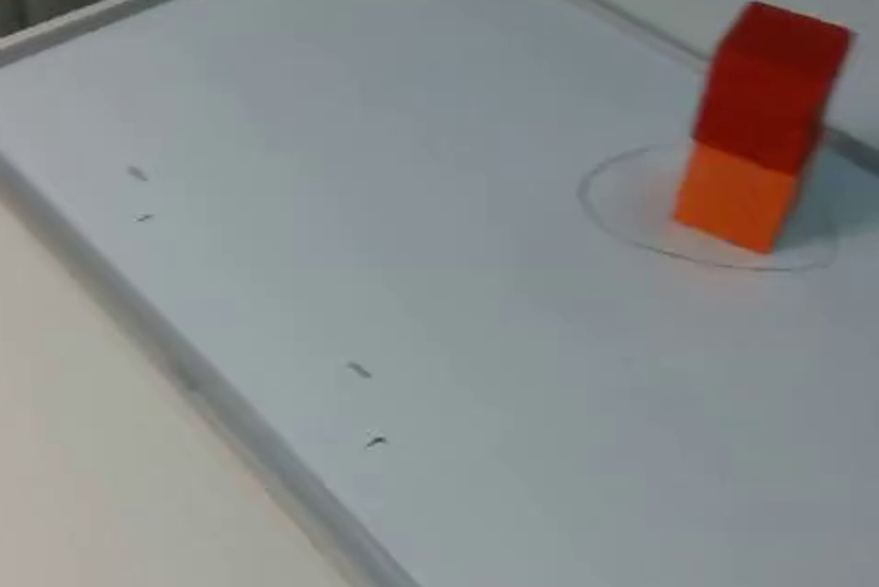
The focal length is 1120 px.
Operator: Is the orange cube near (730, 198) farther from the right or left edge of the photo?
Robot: Left
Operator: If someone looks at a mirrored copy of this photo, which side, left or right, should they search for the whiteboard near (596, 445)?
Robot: Left
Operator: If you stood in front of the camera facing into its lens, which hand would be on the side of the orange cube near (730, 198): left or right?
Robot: Left
